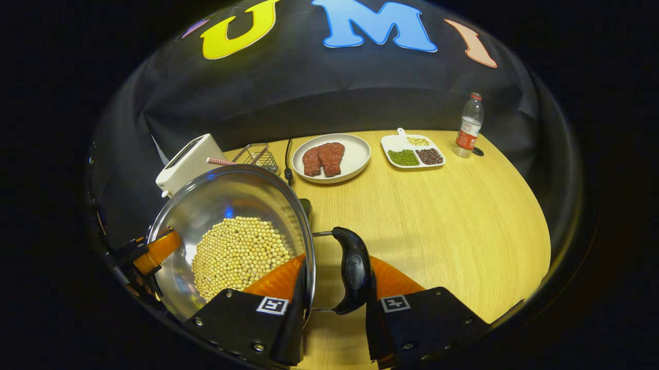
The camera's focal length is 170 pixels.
From where the picture was taken, the yellow wooden counter at (437, 216) is about 26.6 centimetres away.
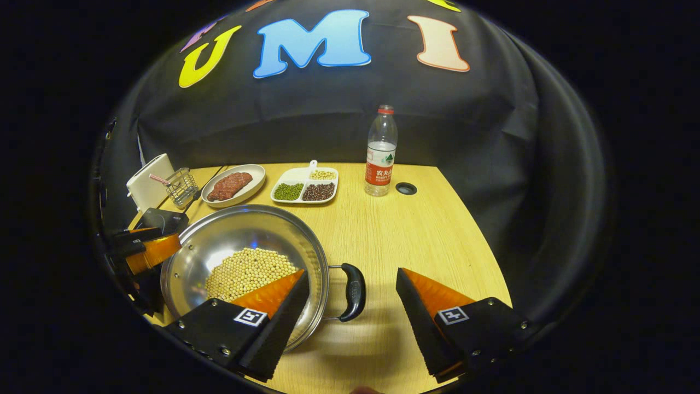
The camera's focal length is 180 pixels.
From where the picture was taken, the spot at (384, 233) is about 30.5 centimetres away.
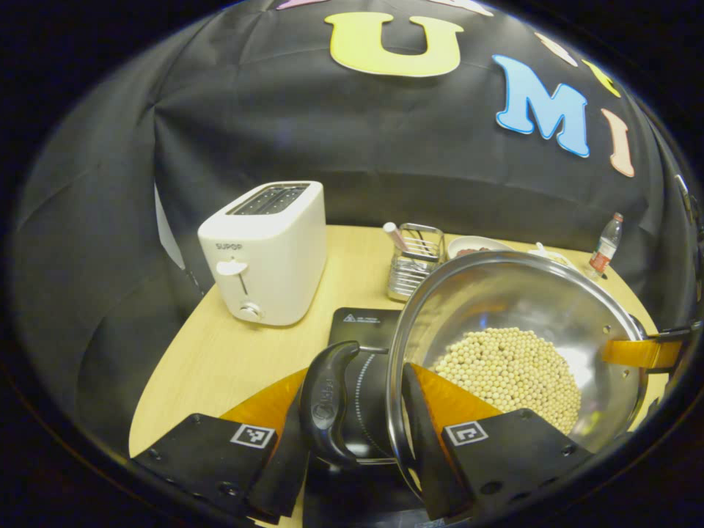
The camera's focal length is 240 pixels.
From where the picture was taken, the pot at (510, 345) is about 19.6 centimetres away.
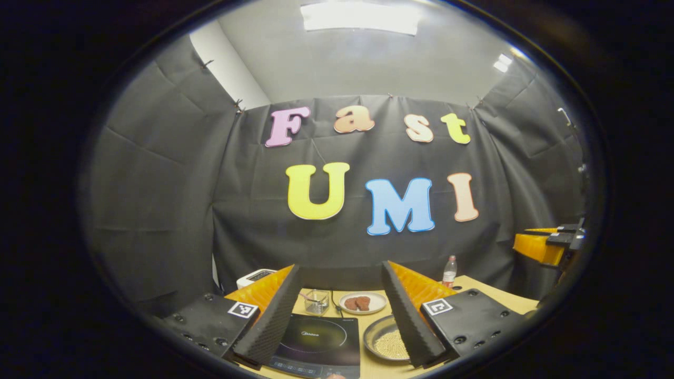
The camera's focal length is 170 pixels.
From where the picture was taken, the spot at (416, 92) is about 195.0 centimetres away.
